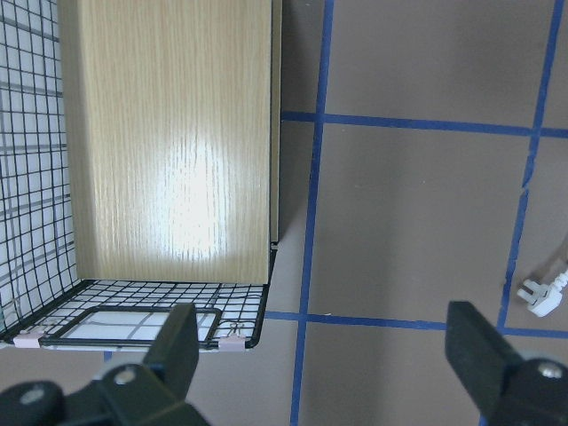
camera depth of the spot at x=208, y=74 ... 16.0 in
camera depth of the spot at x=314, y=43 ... 17.8 in
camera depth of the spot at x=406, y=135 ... 18.3 in
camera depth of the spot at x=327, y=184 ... 18.5 in
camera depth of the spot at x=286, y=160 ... 18.2 in
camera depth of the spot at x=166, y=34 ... 15.5 in
